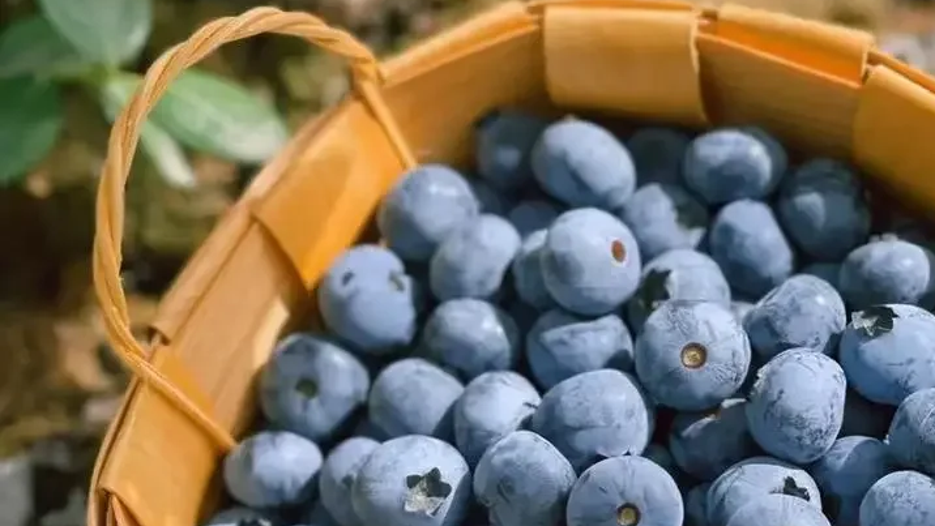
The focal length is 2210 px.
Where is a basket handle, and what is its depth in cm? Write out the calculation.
Pixel: (129, 144)
Edge pixels: (109, 341), (285, 11)
Size in pixels = sqrt((285 - 109)**2 + (341 - 11)**2) = 374 px
Physical size ~ 5.4 cm
Depth = focal length * physical size / size in pixels = 2210 * 5.4 / 374 = 31.9 cm
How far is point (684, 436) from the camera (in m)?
0.336
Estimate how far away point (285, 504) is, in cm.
35.0
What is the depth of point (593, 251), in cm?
34.2
